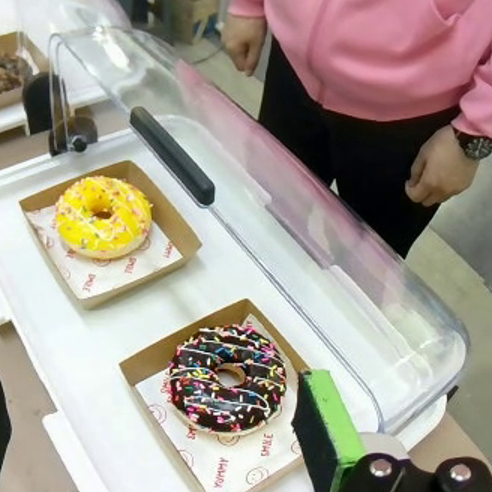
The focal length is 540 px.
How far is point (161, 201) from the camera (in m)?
0.546
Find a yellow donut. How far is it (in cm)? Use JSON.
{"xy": [102, 213], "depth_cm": 53.4}
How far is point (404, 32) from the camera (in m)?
0.529
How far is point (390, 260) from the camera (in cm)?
35.5
